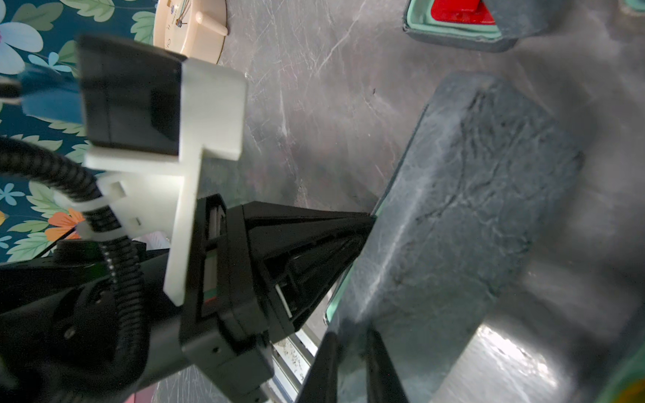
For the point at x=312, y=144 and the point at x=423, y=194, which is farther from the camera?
the point at x=312, y=144
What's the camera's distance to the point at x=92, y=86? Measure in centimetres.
8.2 cm
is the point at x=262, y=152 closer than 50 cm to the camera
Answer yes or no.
yes
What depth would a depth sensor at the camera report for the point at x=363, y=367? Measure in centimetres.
9.0 cm
